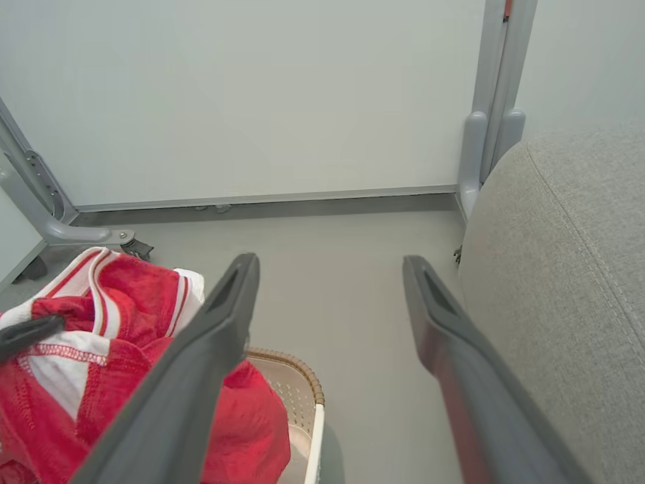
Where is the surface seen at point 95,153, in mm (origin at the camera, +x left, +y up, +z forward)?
(507, 198, 787)

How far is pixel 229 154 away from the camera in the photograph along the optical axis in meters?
0.765

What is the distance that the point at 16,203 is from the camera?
719 mm

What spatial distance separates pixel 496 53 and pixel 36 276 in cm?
106.4

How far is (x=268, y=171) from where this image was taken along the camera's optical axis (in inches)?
31.03

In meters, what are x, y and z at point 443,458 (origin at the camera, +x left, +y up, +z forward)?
(-0.152, -0.274, 0.458)

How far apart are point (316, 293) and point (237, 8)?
515mm

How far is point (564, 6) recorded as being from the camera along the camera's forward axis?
0.549 m

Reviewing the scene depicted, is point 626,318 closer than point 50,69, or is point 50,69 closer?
point 626,318

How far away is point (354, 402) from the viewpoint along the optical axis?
52.4 centimetres

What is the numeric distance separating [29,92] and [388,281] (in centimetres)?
81.8

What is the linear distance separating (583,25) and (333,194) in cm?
52.8

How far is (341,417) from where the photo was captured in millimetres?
511

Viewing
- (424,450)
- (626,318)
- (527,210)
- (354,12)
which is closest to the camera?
(626,318)

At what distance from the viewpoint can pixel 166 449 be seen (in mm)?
58

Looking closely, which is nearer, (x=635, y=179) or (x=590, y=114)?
(x=635, y=179)

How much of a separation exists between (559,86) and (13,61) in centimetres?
102.4

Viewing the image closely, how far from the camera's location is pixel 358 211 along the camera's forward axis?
867 millimetres

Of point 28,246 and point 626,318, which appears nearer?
point 626,318

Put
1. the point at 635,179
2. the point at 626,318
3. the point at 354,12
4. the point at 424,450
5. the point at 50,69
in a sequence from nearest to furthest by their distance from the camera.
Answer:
the point at 626,318 → the point at 635,179 → the point at 424,450 → the point at 354,12 → the point at 50,69

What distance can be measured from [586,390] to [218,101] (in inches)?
27.53

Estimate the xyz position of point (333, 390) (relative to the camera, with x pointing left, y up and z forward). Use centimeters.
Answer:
(-1.7, -22.2, 54.1)

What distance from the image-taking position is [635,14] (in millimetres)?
544
